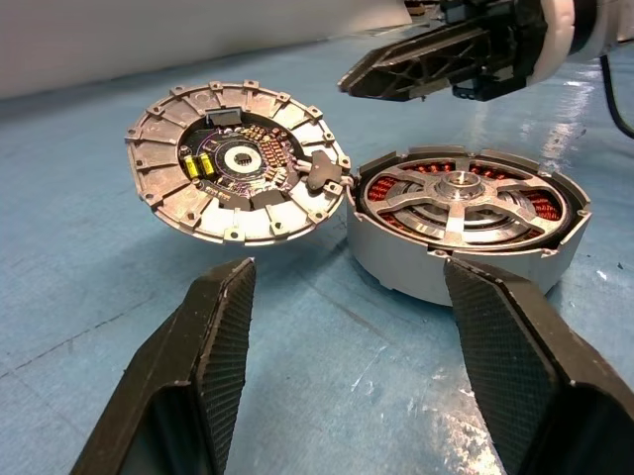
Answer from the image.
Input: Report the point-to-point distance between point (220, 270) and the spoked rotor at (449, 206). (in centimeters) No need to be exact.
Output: Approximately 10 centimeters
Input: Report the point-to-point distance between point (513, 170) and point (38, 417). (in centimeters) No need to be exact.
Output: Approximately 21 centimeters
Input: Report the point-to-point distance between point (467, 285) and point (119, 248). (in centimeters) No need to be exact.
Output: Approximately 17 centimeters
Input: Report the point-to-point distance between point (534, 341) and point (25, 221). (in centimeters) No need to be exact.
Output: Approximately 26 centimeters
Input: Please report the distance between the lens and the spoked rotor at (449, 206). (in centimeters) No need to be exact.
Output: Approximately 16 centimeters
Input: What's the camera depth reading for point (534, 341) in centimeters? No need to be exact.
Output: Approximately 7 centimeters
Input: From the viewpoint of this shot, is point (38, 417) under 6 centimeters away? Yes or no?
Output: No
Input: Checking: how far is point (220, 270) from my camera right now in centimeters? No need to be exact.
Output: Approximately 9 centimeters
